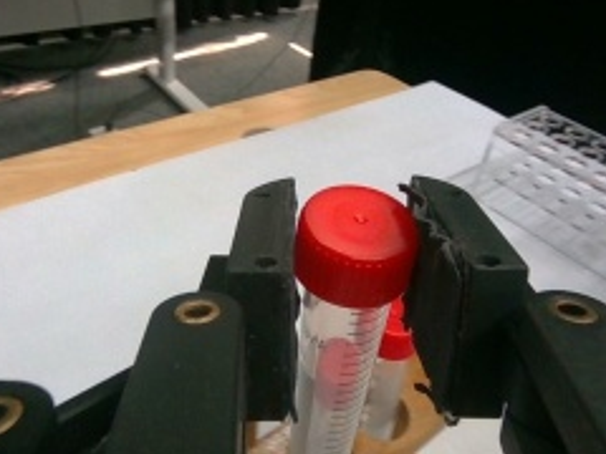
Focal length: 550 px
### Can you tell me whether the red-capped tube at <339, 321> or pixel <215, 3> is closer to the camera?
the red-capped tube at <339, 321>

### Does pixel <417, 298> fall at a range of less than 20 cm from the camera? (yes/no)
yes

### How far does the camera sit from pixel <39, 283>?
34.8 cm

### Check whether the distance from the camera to pixel <448, 301> exceeds 5 cm. (yes/no)
yes

### Which is more close to camera, pixel <34, 97> or pixel <306, 389>?
pixel <306, 389>

### What's the camera depth reading for pixel <576, 54>?
104.8 cm

### Could you work out the distance between pixel <39, 283> and the red-capped tube at <339, 321>?
30.7 cm

